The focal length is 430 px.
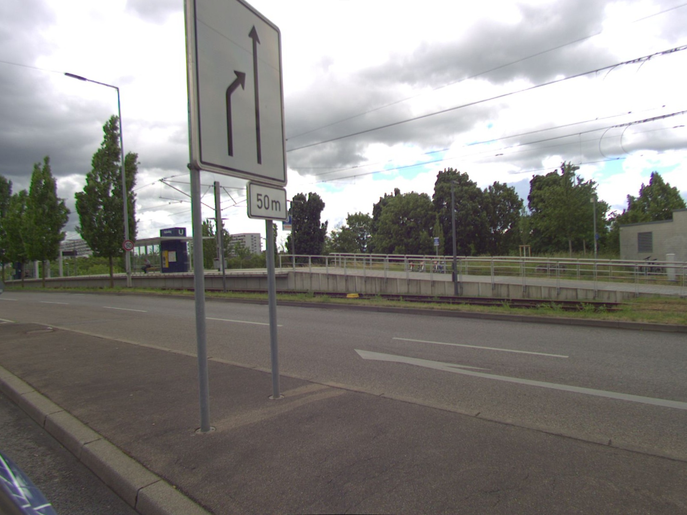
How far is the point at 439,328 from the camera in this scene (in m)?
9.16

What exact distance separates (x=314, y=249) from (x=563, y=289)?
43.2m

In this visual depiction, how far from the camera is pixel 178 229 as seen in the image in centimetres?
3456

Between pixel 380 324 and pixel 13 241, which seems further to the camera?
pixel 13 241

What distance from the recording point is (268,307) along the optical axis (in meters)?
14.2

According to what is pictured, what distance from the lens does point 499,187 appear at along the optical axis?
157 ft

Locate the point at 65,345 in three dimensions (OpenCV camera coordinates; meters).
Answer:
(-4.80, 1.48, 7.45)

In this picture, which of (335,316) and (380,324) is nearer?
(380,324)

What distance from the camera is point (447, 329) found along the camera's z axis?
352 inches

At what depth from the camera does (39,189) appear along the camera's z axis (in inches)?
1273

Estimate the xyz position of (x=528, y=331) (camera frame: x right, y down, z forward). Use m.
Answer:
(3.68, 1.44, 8.50)

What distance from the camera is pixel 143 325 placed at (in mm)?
10896

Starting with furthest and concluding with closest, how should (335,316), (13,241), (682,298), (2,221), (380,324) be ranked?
(2,221) → (13,241) → (682,298) → (335,316) → (380,324)

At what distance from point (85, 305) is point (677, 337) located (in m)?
18.7

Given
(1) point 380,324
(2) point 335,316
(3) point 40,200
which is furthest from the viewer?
(3) point 40,200

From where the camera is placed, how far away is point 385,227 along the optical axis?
4423cm

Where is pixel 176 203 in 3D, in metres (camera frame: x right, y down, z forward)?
(-11.12, -3.51, 28.70)

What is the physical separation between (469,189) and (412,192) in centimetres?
632

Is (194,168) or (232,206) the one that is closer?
(194,168)

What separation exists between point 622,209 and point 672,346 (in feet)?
112

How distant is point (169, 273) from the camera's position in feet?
115

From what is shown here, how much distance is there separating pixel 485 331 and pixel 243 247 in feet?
147

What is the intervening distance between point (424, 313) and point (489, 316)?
1713 millimetres
